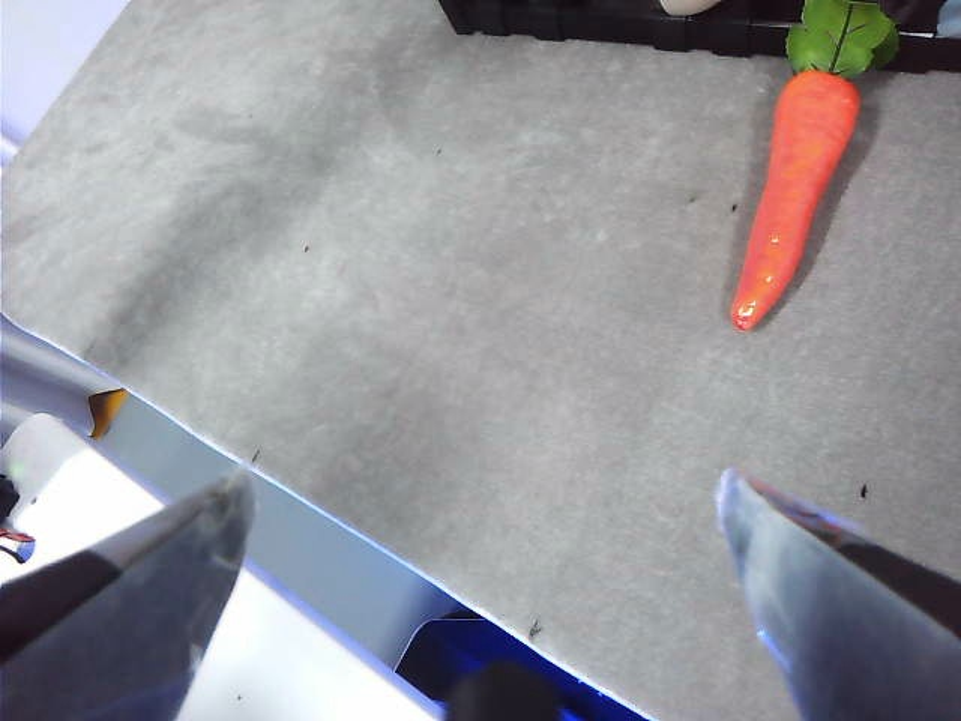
1. Tell me the sideways offset of the carrot at (843, 38) relative to the end effector. (Unit: mm) Count right as positive.
+178
2. How far does the TCP still need to travel forward to reach the level of the carrot at (843, 38) (mm)?
262
3. How much do I need to move up or down, in my own frame, to center the gripper on the carrot at (843, 38) (mm)? Positive means up.
+99
